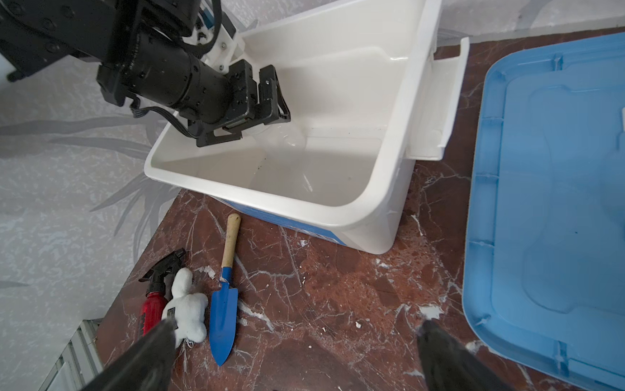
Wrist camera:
Between the white bin @ <387, 184> and the surface at <296, 82>, the more distant from the lens is the surface at <296, 82>.
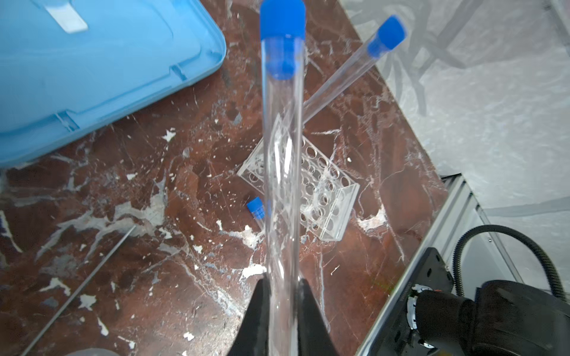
Between the surface at <283, 241> and the blue cap @ <282, 31>, the more distant from the lens is the surface at <283, 241>.
